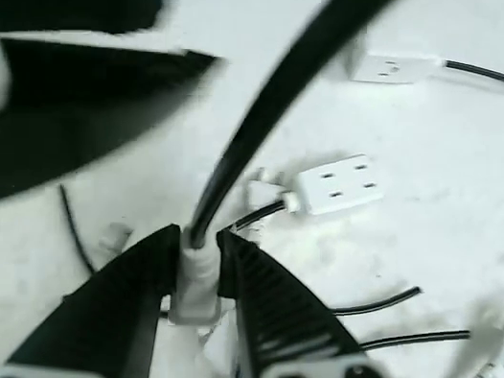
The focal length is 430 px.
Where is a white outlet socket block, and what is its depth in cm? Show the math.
Location: (344, 184)
Opposite edges: (299, 196), (376, 176)
Apparent size = √((376 − 299)² + (196 − 176)²) = 80 px
Actual size ≈ 4.6 cm
Distance from the camera = focal length × actual size / apparent size = 430 × 4.6 / 80 = 24.7 cm
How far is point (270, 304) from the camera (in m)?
0.10
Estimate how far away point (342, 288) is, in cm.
24.0
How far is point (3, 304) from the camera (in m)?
0.24
